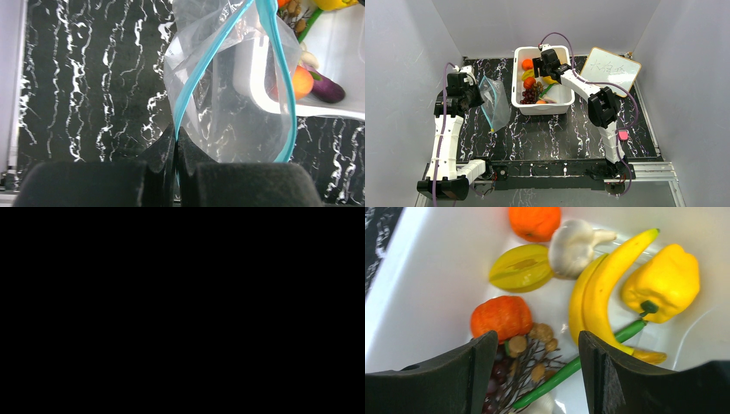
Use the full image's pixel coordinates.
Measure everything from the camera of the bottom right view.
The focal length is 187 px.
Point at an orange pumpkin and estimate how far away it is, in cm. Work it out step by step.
Pixel: (501, 317)
Edge pixels: (471, 331), (529, 308)
Apparent size = √((529 - 471)² + (331 - 308)²) = 62 px
True size ≈ 7.4 cm
Depth = focal length × true size / apparent size = 187 × 7.4 / 62 = 22.3 cm
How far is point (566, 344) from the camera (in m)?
0.27
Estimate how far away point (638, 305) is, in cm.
23.4
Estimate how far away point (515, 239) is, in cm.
28.8
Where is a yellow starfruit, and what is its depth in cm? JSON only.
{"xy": [520, 267], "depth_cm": 24.3}
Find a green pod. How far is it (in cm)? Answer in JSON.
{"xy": [571, 367], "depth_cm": 25.0}
